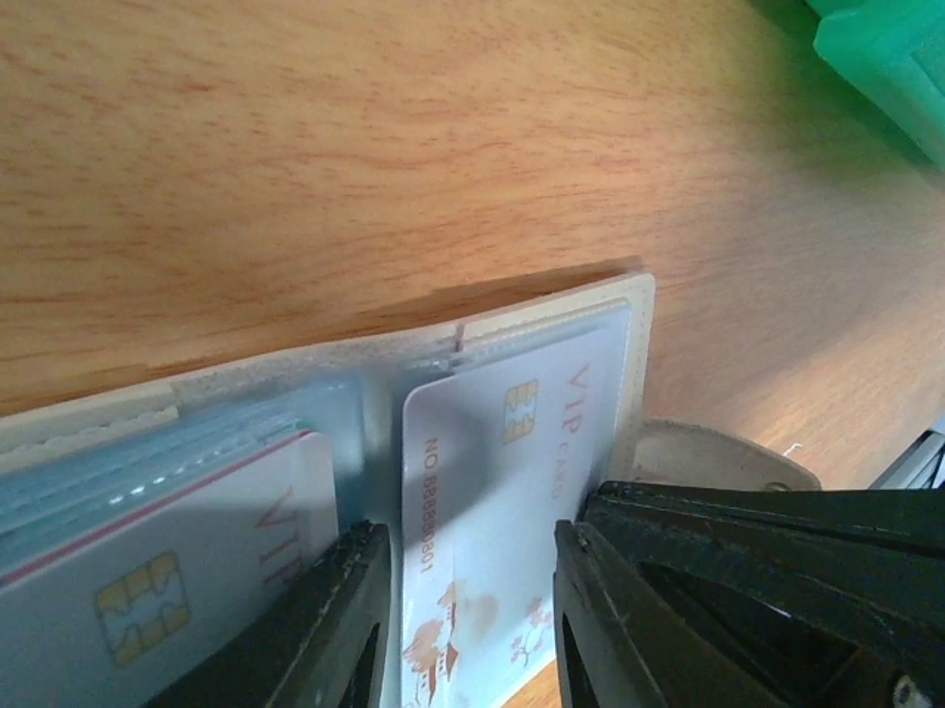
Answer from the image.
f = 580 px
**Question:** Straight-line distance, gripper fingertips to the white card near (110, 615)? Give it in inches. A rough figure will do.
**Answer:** Something like 2 inches.

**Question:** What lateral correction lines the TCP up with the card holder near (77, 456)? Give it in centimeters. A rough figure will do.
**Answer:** For the card holder near (77, 456): 4 centimeters left.

